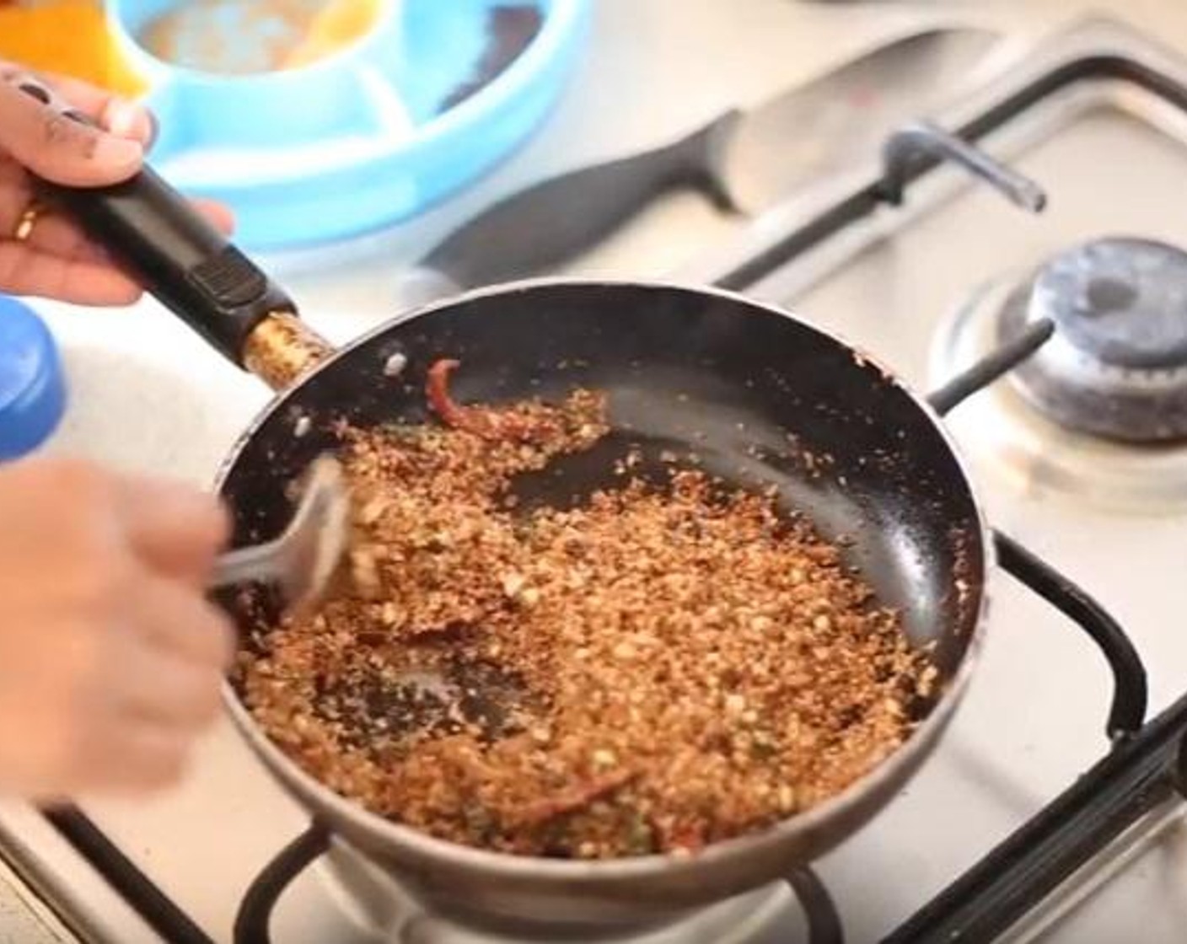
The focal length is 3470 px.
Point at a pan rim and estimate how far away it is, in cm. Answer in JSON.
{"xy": [629, 865], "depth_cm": 90.2}
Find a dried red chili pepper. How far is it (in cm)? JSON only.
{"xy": [575, 797], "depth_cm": 95.8}
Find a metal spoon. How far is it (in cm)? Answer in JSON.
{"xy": [298, 542], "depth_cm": 100.7}
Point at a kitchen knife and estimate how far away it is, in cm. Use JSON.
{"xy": [710, 160], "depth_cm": 124.1}
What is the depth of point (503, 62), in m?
1.259
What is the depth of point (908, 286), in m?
1.181
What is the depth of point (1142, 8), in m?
1.285
